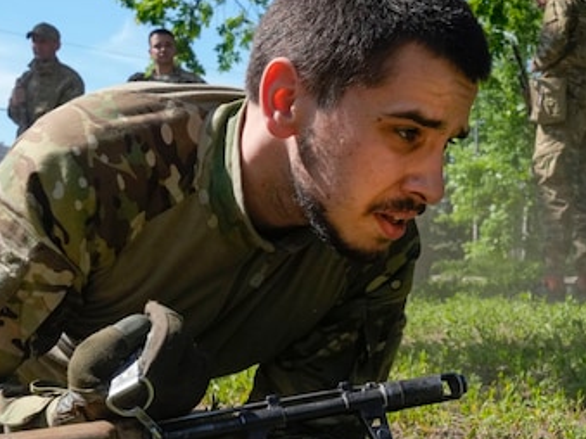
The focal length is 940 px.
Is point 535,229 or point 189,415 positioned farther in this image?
point 535,229

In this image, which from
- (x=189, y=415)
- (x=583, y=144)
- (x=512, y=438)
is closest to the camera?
(x=189, y=415)

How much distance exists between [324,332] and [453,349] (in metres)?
2.49

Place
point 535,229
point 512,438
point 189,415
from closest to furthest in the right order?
point 189,415, point 512,438, point 535,229

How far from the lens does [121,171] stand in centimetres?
224

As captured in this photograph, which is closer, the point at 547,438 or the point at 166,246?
the point at 166,246

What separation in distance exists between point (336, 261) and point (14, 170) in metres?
0.93

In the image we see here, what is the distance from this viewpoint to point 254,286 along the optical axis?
2.57m

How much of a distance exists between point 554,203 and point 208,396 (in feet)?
16.1

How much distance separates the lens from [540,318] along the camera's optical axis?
6.36 meters

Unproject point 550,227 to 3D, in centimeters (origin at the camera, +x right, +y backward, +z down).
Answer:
(209, -782, 7)

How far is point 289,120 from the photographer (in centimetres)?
229

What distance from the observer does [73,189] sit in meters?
2.13

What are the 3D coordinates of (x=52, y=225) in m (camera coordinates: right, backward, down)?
(-0.54, -2.10, 0.01)

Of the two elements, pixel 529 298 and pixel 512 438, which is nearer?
pixel 512 438

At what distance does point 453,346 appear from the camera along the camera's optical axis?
5.25 metres

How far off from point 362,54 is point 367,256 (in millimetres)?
496

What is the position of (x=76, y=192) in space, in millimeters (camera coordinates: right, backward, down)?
(-497, -2132, -62)

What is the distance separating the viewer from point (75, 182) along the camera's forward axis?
7.00 ft

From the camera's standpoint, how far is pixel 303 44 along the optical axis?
2274mm

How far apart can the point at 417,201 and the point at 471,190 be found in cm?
1862

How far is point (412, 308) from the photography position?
727 centimetres

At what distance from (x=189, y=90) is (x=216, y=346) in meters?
0.73
